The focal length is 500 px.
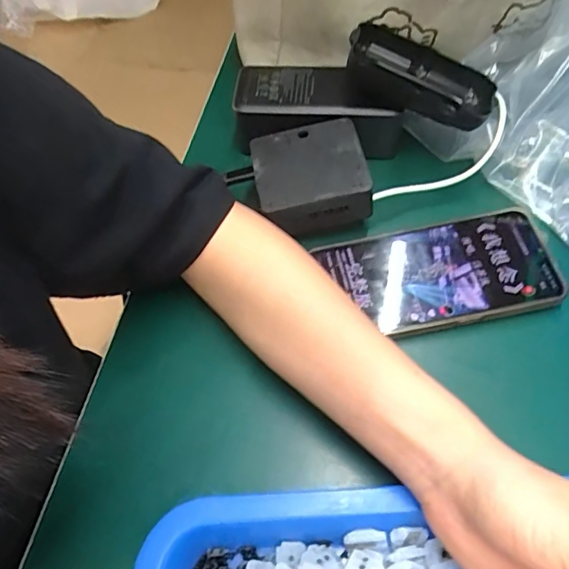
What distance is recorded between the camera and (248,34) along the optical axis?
16.66 inches

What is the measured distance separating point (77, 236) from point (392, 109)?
239 millimetres

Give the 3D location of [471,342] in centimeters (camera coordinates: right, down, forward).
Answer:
(12.3, 3.8, 33.3)

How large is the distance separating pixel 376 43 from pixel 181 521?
33.8 centimetres

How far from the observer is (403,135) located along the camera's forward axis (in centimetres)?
42.3

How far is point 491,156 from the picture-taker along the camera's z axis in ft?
1.218

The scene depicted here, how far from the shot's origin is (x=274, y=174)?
1.161ft

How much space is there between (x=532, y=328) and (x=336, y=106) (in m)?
0.211

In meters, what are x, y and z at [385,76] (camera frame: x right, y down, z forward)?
(0.075, -0.155, 0.375)

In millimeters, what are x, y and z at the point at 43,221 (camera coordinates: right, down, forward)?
(-116, -31, 244)

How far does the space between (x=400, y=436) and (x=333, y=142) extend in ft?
0.690

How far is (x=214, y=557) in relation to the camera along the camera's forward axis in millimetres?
268

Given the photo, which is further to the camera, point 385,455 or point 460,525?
point 385,455

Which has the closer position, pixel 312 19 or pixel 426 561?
pixel 426 561

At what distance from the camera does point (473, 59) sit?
40.5cm

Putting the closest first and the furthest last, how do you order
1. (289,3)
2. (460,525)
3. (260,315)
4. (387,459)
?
(460,525), (387,459), (260,315), (289,3)

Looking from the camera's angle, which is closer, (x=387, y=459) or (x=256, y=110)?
(x=387, y=459)

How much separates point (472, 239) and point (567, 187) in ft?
0.288

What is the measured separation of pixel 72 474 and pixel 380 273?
22.7cm

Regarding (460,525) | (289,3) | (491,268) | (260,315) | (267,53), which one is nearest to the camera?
(460,525)

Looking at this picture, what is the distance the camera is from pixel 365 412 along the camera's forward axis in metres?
0.252

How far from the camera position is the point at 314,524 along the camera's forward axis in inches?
10.22

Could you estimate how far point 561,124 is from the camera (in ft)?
1.235
